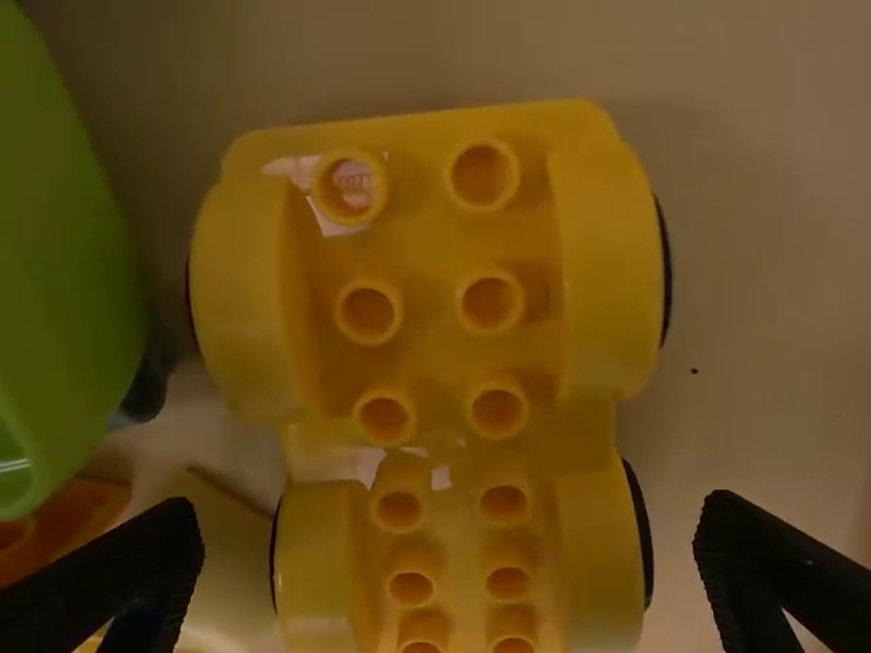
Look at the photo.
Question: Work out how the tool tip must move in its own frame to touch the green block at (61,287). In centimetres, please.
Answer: Shift 4.4 cm left, 5.1 cm up and 1.5 cm back.

